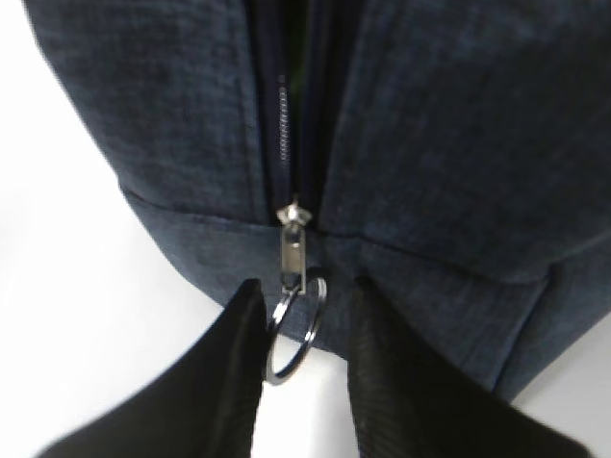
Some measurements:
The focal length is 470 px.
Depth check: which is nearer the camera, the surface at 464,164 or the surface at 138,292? The surface at 464,164.
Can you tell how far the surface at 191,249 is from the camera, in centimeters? Roughly 11.9 centimetres.
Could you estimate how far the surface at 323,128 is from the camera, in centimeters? Roughly 7.4 centimetres.
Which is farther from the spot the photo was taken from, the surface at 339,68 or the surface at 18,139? The surface at 18,139.
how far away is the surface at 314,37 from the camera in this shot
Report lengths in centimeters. Roughly 6.1 centimetres.
